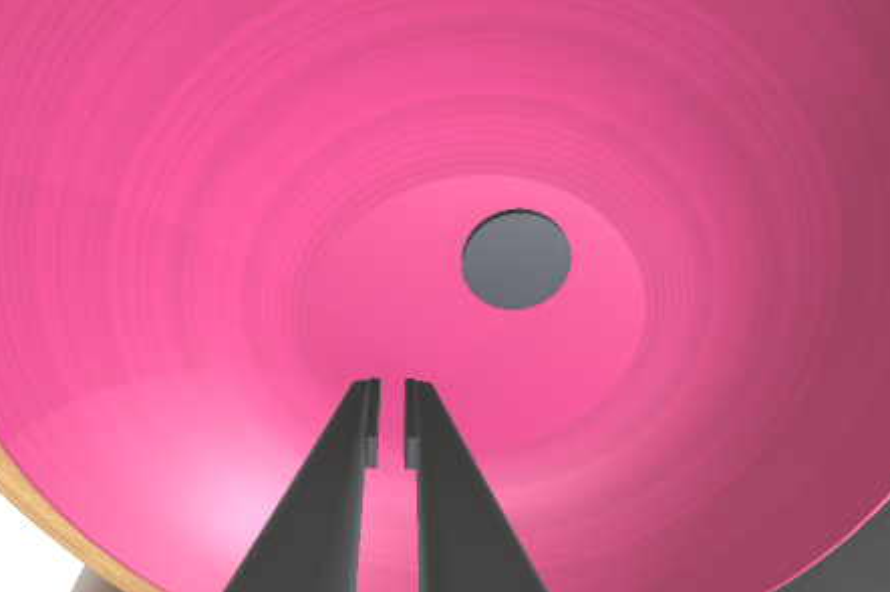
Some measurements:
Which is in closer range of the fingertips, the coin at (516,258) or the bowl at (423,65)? the coin
